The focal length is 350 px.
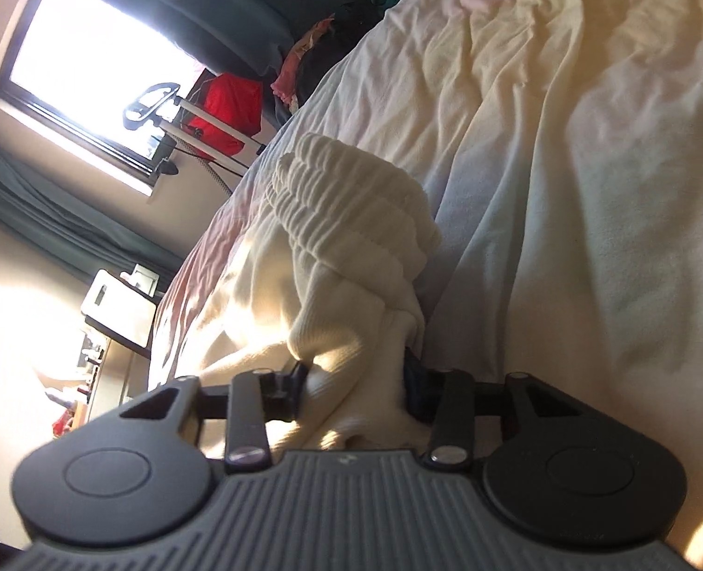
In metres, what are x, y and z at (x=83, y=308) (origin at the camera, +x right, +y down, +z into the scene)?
(-1.129, 0.108, 1.140)

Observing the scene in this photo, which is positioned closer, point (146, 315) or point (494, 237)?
point (494, 237)

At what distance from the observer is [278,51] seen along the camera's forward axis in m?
1.206

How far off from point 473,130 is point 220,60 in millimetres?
1463

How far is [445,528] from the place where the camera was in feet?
0.133

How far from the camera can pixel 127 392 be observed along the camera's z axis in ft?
3.973

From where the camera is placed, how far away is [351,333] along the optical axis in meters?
0.115

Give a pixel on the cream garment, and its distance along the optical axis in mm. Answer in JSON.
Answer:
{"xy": [343, 311], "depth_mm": 116}

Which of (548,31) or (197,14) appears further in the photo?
(197,14)

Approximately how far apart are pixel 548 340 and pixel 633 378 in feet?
0.139

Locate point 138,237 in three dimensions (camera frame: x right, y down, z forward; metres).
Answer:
(-1.230, -0.271, 1.712)

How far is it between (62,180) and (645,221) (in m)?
2.299

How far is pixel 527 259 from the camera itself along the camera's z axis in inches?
5.85

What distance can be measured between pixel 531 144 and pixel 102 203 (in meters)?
2.141

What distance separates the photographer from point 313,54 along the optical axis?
2.958 feet

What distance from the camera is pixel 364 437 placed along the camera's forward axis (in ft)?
0.345

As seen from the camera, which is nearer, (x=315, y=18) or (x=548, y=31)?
(x=548, y=31)

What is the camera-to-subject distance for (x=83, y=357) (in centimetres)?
141.7
